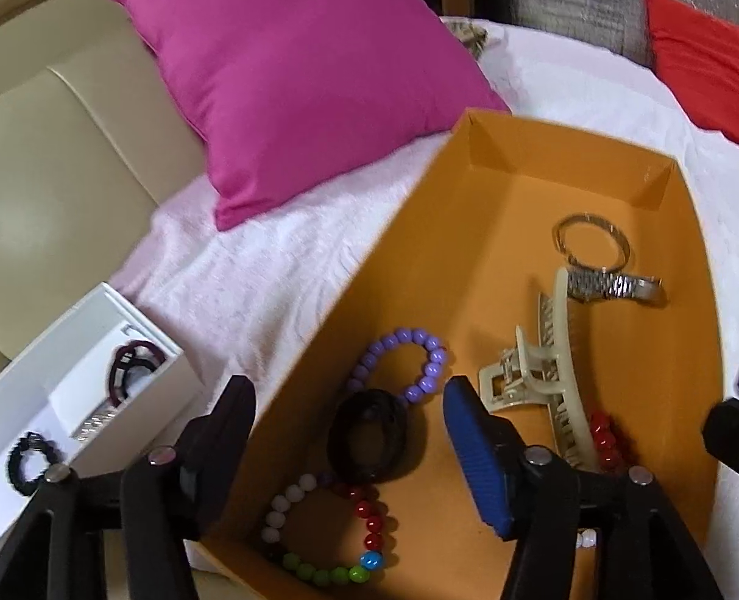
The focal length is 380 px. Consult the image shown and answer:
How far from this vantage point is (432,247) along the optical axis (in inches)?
10.77

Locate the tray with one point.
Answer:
(408,247)

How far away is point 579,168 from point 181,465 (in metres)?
0.352

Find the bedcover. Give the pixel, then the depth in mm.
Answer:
[256,284], 276 mm

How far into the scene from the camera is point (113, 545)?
164 mm

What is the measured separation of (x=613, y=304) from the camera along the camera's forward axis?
0.713ft

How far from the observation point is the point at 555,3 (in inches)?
26.96

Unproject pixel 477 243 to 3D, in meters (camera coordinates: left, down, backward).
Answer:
(-0.081, -0.042, -0.271)

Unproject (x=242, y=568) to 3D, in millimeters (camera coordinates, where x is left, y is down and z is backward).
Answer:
(48, 108, -115)

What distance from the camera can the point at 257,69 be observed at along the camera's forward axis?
26.7cm

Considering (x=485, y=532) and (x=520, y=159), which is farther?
(x=520, y=159)

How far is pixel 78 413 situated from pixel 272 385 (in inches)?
6.35

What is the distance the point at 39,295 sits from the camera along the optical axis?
0.256m

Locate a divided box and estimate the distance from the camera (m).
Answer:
[42, 418], 0.203 m

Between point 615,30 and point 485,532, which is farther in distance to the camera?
point 615,30

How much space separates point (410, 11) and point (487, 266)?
0.334 m

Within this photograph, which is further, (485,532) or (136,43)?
(136,43)

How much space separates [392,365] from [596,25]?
109.2cm

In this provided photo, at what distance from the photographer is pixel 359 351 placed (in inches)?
8.44

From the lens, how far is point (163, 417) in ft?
0.680

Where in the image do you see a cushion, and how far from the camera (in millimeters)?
(304, 70), 281 millimeters
